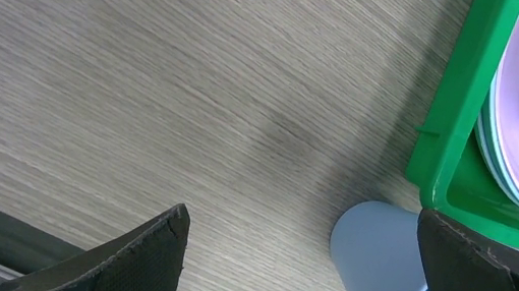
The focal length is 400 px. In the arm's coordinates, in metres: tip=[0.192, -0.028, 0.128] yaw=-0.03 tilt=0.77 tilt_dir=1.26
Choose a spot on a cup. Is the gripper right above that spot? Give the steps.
Cup: pixel (382, 288)
Spot straight below the gripper: (261, 170)
Offset right in the image ~ 0.038 m
Offset up in the image ~ -0.039 m
Image right, in the arm's axes = (cos(yaw), sin(yaw)) = (cos(-0.03), sin(-0.03)) = (1.000, -0.030)
Image up, in the arm's axes = (-sin(yaw), cos(yaw)) = (0.030, 1.000)
Move = offset right * image right + offset up * image up = 0.038 * (1.000, -0.030) + (-0.039) * (0.030, 1.000) = (0.037, -0.040) m
Goal = tip + move = (0.192, -0.028) + (0.037, -0.040) = (0.229, -0.068) m
Distance to move = sqrt(0.037**2 + (-0.040)**2) = 0.054 m
Lined up (within 0.02 m)? 0.054 >= 0.02, so no
